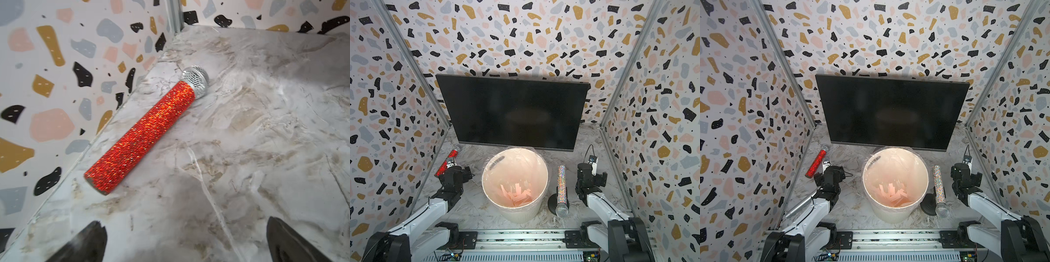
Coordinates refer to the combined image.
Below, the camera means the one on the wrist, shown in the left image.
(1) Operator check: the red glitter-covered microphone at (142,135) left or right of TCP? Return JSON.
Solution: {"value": "left"}
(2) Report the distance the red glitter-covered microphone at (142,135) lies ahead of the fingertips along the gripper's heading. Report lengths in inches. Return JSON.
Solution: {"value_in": 5.3}
